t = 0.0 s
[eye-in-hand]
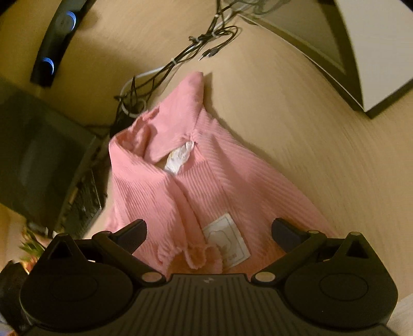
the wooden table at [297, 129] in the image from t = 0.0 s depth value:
18.0 centimetres.
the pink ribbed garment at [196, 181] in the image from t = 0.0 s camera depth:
21.8 centimetres.
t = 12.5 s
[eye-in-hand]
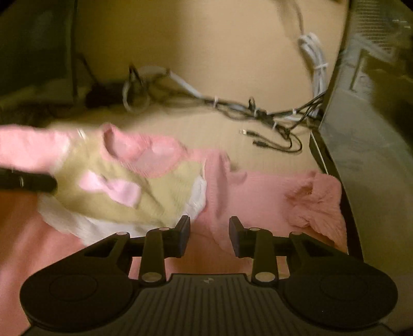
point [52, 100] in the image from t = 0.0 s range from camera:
41.9 centimetres.
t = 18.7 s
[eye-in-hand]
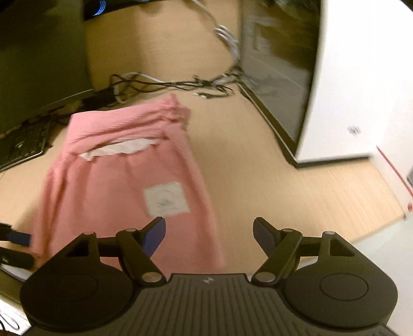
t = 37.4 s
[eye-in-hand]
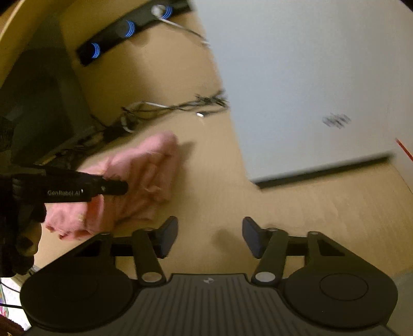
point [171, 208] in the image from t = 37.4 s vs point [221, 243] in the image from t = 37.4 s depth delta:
6.2 centimetres.
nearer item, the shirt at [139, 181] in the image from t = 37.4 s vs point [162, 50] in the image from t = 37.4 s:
The shirt at [139, 181] in the image from t = 37.4 s.
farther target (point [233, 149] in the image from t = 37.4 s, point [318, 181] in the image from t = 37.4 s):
Point [233, 149] in the image from t = 37.4 s.
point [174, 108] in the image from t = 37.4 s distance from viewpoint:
56.1 centimetres.
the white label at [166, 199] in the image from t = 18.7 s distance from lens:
24.8 centimetres.
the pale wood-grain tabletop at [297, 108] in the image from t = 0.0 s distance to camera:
18.5 centimetres.
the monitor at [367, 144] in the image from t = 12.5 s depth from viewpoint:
16.2 centimetres.
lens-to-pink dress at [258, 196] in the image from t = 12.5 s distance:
21.3 centimetres.
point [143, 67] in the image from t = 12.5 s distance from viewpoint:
34.6 centimetres.
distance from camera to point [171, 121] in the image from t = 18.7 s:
34.4 centimetres.
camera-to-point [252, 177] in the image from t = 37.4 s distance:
21.5 centimetres.
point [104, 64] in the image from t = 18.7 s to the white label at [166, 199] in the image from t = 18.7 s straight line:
51.0 centimetres.
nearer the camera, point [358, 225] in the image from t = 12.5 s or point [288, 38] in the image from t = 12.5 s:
Point [358, 225] in the image from t = 12.5 s.
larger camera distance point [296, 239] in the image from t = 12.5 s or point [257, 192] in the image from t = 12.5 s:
Point [257, 192] in the image from t = 12.5 s.
